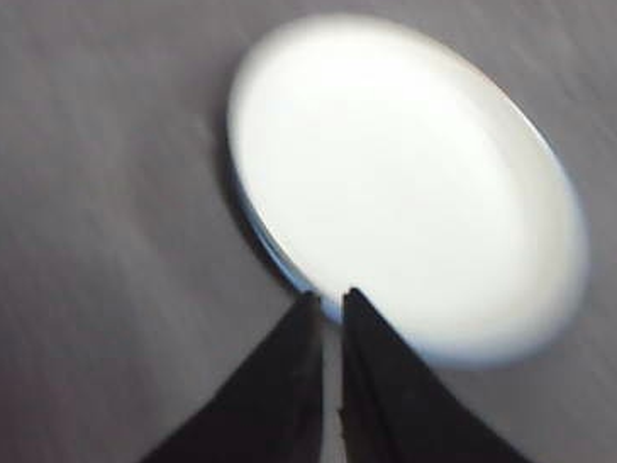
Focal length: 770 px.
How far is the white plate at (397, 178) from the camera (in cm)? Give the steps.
True span ≈ 24.0 cm
Edges: (245, 61), (565, 323)
Apparent span = √((565 − 245)² + (323 − 61)²) = 414 px
Distance = focal length × true span ÷ apparent span = 770 × 24.0 ÷ 414 = 44.6 cm
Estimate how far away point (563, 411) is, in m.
0.395
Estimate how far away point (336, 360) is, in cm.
37.8
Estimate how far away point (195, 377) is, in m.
0.353
